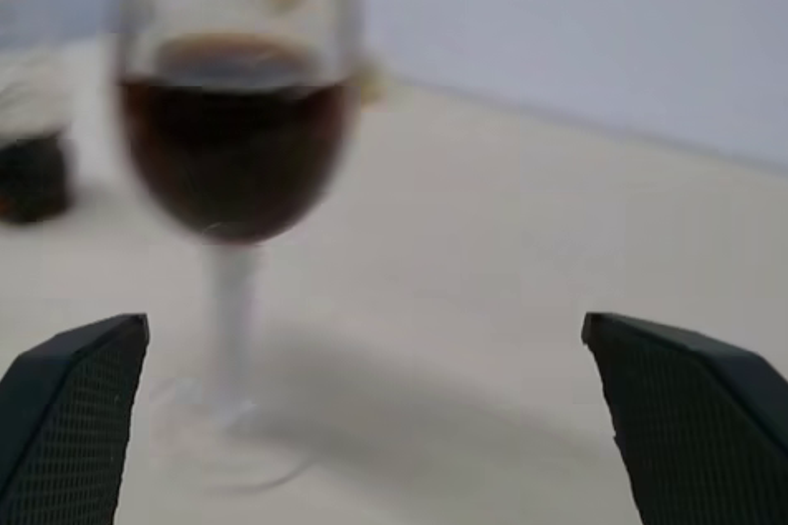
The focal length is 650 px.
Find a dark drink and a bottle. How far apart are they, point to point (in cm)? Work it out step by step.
Dark drink: at (19, 176), depth: about 34.2 cm
Bottle: at (0, 68), depth: about 32.7 cm
Gap in the image plane: about 5.3 cm
Depth gap = 34.2 - 32.7 = 1.5 cm
Distance = sqrt(gap in the image plane^2 + depth gap^2) = sqrt(5.3^2 + 1.5^2) = 5.5 cm
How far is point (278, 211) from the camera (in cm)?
18.9
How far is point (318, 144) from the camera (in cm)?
18.2
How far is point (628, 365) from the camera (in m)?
0.091
